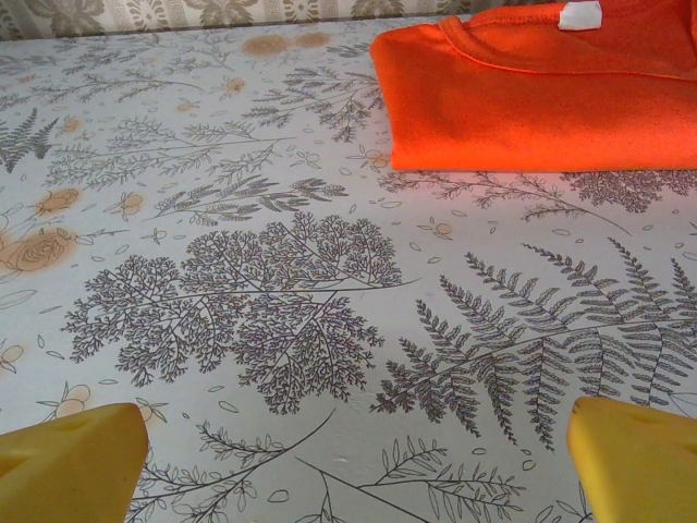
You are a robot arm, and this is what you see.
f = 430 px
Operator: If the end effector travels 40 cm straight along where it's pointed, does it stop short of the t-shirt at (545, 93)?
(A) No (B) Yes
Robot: (A)
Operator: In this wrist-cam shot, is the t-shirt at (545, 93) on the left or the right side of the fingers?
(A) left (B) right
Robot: (B)
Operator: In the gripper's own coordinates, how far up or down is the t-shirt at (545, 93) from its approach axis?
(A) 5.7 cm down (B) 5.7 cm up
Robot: (B)
